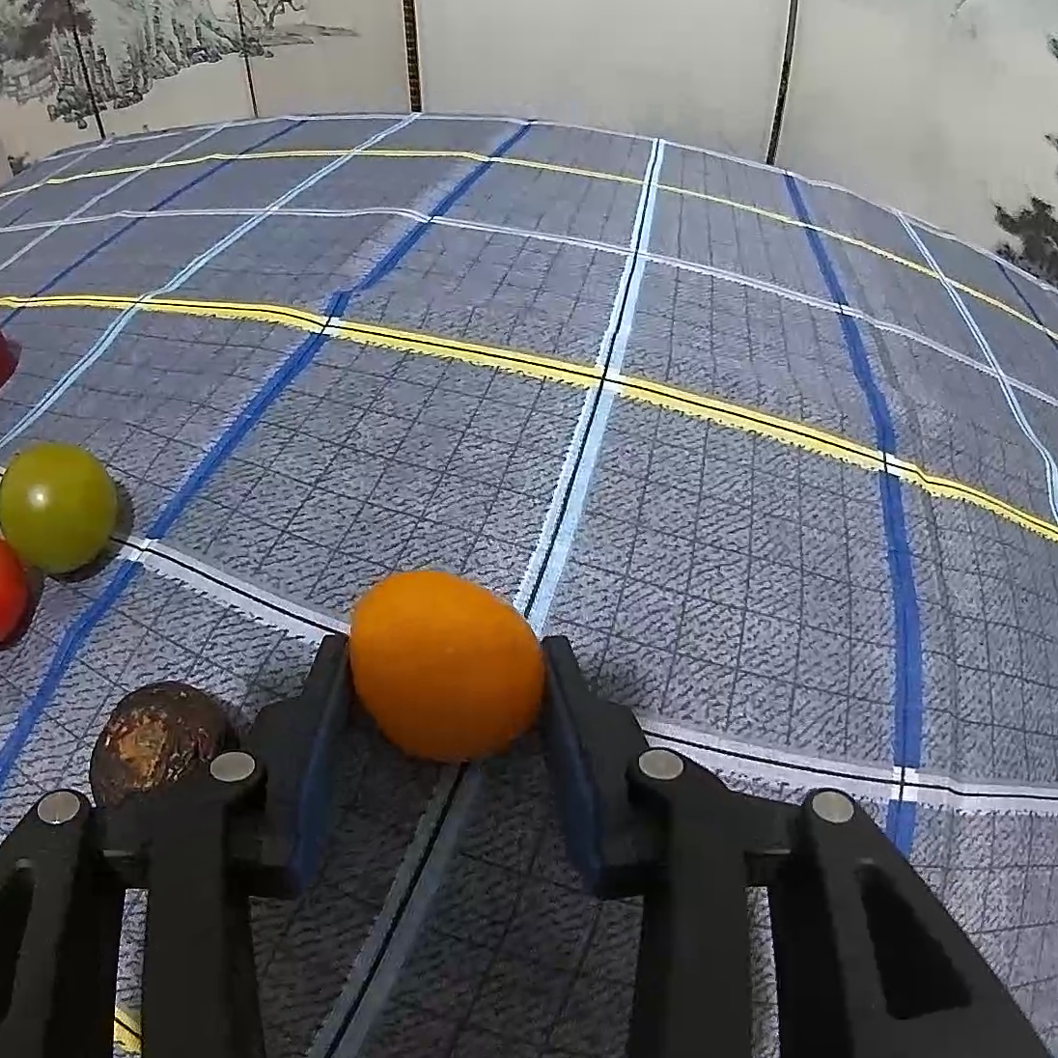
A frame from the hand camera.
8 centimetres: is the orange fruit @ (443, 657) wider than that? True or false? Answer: false
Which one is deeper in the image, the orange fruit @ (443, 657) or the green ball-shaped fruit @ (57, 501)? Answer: the green ball-shaped fruit
